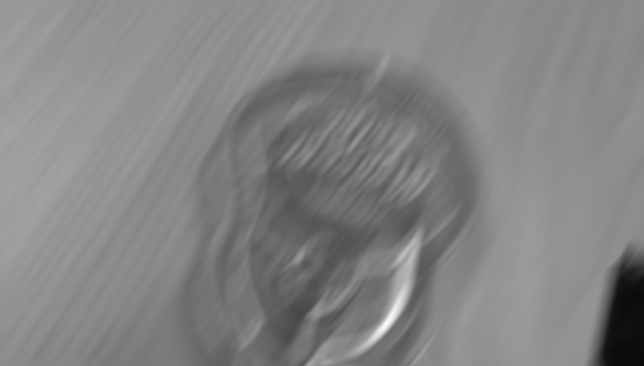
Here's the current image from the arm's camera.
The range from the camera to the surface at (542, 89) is 18 centimetres.
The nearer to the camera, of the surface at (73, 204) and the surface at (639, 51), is the surface at (73, 204).
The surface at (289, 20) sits 18 centimetres from the camera.
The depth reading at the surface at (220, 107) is 16 centimetres.
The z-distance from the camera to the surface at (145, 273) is 13 centimetres.
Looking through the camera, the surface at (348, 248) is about 13 centimetres away.
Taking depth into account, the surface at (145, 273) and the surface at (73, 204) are 2 centimetres apart.
